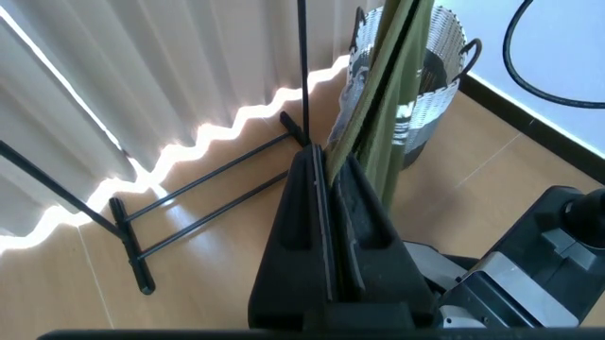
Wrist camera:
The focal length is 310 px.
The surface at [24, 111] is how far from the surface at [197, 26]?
0.532m
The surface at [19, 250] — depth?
1.101m
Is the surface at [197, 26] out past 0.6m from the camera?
Yep
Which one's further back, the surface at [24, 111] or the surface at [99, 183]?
The surface at [99, 183]
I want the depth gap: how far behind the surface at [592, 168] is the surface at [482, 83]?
0.241m
